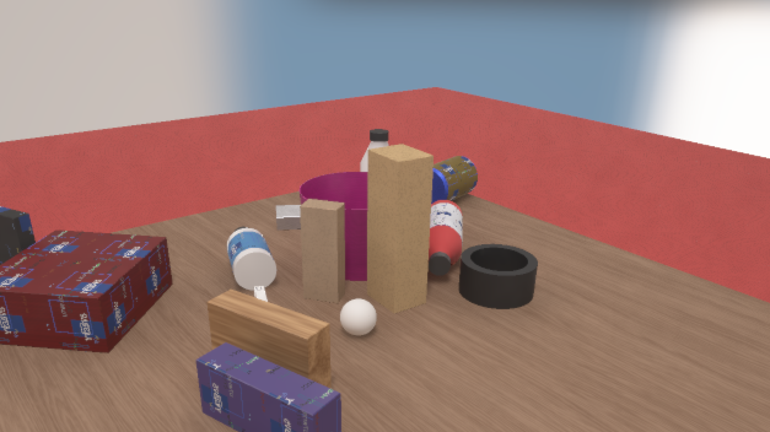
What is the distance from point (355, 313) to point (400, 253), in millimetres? 96 mm.
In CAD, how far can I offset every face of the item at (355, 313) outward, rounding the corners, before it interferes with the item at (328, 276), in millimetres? 55 mm.
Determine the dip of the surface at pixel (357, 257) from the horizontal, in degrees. 83°.
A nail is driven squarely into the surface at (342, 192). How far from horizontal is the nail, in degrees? 5°.
